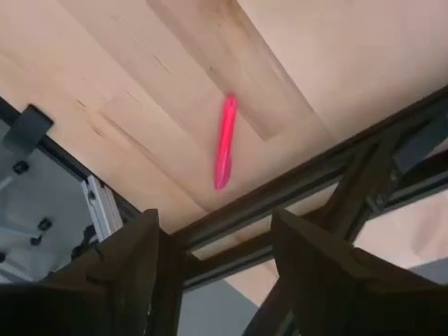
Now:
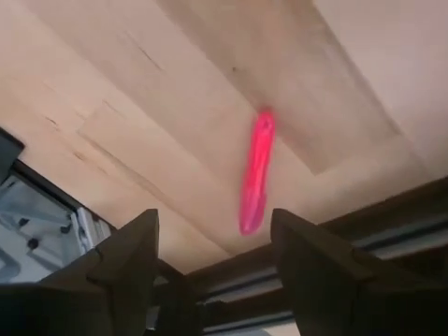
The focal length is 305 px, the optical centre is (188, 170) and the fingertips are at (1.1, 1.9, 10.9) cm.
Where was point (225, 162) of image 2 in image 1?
[204, 133]
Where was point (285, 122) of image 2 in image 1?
[244, 102]
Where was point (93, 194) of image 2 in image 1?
[104, 163]
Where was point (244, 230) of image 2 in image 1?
[217, 187]
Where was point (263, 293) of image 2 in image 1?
[227, 249]
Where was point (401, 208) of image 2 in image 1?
[320, 163]
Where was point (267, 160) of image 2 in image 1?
[232, 130]
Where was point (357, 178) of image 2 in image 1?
[291, 143]
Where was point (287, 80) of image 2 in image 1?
[244, 76]
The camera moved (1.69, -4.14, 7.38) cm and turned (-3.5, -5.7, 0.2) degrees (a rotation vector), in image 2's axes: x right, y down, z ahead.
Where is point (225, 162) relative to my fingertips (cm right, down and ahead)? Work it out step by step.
In image 1: (204, 133)
Lens distortion: small
Without the rotation = (204, 133) rotated by (3.5, 5.7, -0.2) degrees = (235, 113)
Disparity in y = 113 - 162 = -49 px
Pixels from centre = 113 - 170 = -57 px
Depth = (focal length · move down - pixels from centre · move ahead) / disparity = (305 · (-4.14) - (-57) · 7.38) / (-49) = (-1262.7 - (-420.66)) / (-49) = -842.04 / (-49) = 17.2 cm
Right of the camera = (x - centre x) · depth / focal length = (225 - 188) · 17.2 / 305 = 2.1 cm
Down from the camera = (y - centre y) · depth / focal length = (162 - 170) · 17.2 / 305 = -0.5 cm
From the fingertips = (right, down, depth) - fingertips = (2.1, -0.5, 17.2) - (1.1, 1.9, 10.9) = (1.0, -2.4, 6.3) cm
Between the fingers? no
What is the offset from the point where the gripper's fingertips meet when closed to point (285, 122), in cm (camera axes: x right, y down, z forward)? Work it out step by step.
In image 1: (244, 102)
Lens distortion: small
Without the rotation = (244, 102) rotated by (3.5, 5.7, -0.2) degrees = (277, 80)
Disparity in y = 80 - 122 = -42 px
Pixels from centre = 80 - 170 = -90 px
Depth = (focal length · move down - pixels from centre · move ahead) / disparity = (305 · (-4.14) - (-90) · 7.38) / (-42) = (-1262.7 - (-664.2)) / (-42) = -598.5 / (-42) = 14.2 cm
Right of the camera = (x - centre x) · depth / focal length = (285 - 188) · 14.2 / 305 = 4.5 cm
Down from the camera = (y - centre y) · depth / focal length = (122 - 170) · 14.2 / 305 = -2.2 cm
From the fingertips = (right, down, depth) - fingertips = (4.5, -2.2, 14.2) - (1.1, 1.9, 10.9) = (3.4, -4.1, 3.3) cm
Between the fingers? no
